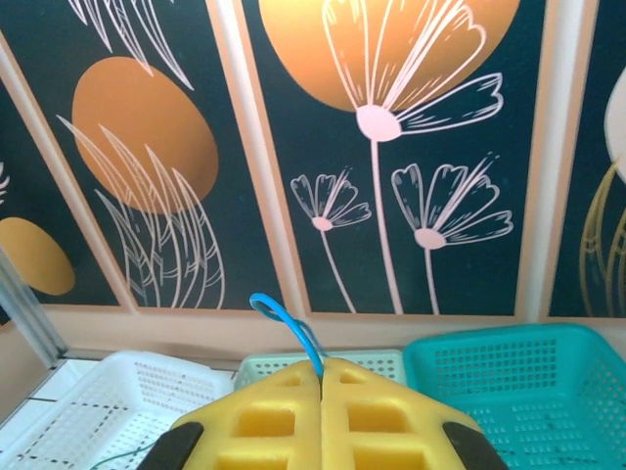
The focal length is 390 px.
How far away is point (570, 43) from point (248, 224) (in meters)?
0.441

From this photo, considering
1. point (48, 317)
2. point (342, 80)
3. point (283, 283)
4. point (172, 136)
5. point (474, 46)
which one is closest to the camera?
point (474, 46)

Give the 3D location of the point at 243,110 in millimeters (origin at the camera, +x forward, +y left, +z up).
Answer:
(492, 89, 164)

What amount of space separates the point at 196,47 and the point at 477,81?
1.083 feet

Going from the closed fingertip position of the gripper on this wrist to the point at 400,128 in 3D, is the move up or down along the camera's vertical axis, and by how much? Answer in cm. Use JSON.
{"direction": "up", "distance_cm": 16.6}

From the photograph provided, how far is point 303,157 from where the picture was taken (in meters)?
0.506

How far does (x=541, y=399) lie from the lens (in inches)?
21.69

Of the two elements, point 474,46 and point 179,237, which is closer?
point 474,46

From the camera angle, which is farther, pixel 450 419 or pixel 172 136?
pixel 172 136

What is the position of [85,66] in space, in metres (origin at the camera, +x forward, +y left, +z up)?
(0.511, 0.304, 0.231)

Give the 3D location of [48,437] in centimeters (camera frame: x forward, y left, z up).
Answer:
(55.9, 38.6, -28.9)

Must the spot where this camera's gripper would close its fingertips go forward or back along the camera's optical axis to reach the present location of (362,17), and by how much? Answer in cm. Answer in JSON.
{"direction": "forward", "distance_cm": 31.6}

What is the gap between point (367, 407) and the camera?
0.230 ft

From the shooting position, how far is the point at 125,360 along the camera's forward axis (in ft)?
2.099

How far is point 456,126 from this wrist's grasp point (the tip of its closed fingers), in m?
0.420

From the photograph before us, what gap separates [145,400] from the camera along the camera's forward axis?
2.174 feet

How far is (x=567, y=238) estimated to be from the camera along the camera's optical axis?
1.572 ft

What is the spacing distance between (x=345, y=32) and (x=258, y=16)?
101mm

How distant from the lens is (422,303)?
58.1cm

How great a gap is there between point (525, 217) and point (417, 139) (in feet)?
0.556

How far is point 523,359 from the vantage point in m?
0.544

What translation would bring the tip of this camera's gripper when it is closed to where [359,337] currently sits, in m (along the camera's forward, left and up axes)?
(0.548, -0.075, -0.128)

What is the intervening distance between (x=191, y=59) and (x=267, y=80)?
10.0 cm

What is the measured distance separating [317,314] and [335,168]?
25.8cm

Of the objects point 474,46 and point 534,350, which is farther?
point 534,350

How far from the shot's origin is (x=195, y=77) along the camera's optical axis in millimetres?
485

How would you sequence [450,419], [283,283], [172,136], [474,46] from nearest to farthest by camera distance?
[450,419] → [474,46] → [172,136] → [283,283]
